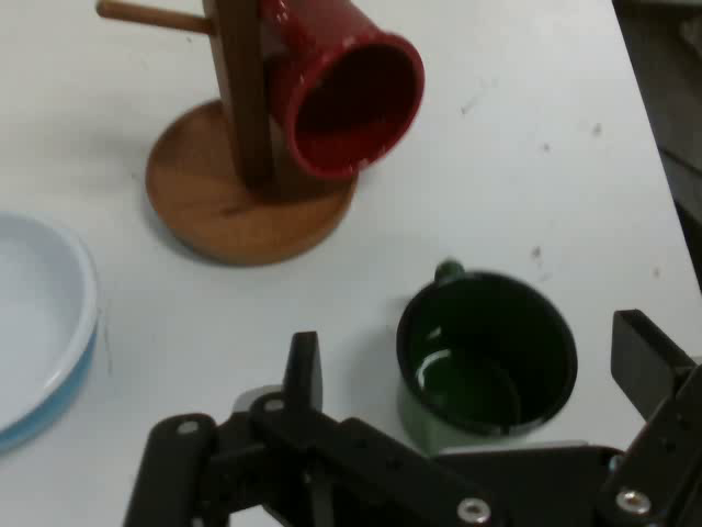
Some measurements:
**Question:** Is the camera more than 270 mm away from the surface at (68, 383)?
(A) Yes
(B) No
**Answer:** A

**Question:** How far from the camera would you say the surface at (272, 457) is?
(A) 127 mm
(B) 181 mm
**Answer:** A

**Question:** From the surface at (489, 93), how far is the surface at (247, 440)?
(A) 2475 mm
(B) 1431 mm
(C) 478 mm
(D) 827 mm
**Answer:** C

